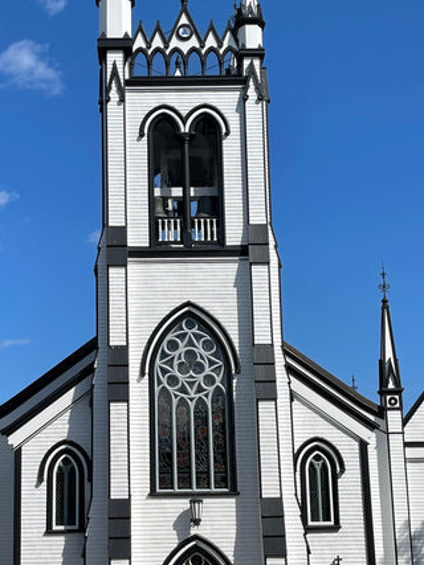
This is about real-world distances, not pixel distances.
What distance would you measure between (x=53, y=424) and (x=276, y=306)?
7369 millimetres

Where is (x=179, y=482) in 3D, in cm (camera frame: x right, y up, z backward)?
(-91, -562, -2628)

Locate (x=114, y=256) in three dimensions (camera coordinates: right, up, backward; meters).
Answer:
(-2.86, 0.78, -27.61)

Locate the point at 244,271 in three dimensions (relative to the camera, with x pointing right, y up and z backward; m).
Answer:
(0.96, 0.31, -28.10)

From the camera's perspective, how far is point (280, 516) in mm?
25431

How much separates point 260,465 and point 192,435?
2.10 m

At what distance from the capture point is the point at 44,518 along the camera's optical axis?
86.5 ft

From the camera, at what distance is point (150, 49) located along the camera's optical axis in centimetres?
2993

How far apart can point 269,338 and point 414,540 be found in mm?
7274

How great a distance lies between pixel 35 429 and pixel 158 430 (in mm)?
3623

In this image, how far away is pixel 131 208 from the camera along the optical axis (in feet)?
93.3

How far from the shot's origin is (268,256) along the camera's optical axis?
91.7 feet

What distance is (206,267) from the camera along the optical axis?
2807cm

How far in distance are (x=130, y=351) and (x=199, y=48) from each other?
10031 mm

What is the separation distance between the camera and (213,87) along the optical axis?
97.0 feet

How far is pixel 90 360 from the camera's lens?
28628mm

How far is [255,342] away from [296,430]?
10.2 feet

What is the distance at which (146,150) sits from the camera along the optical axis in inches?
1140
